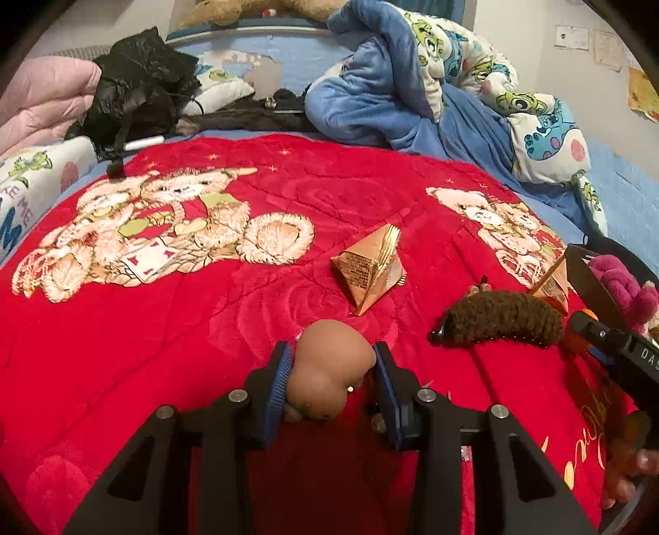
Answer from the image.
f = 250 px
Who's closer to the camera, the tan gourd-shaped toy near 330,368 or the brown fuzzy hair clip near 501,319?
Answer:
The tan gourd-shaped toy is in front.
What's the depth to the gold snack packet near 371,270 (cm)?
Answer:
Roughly 14.8 centimetres from the viewpoint.
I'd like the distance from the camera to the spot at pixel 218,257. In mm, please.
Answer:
It's 174 millimetres away.
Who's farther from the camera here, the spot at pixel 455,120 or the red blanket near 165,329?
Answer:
It would be the spot at pixel 455,120.
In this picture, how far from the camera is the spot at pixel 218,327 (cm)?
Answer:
About 12.9 centimetres.
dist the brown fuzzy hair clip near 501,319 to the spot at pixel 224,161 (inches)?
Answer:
approx 16.7 inches
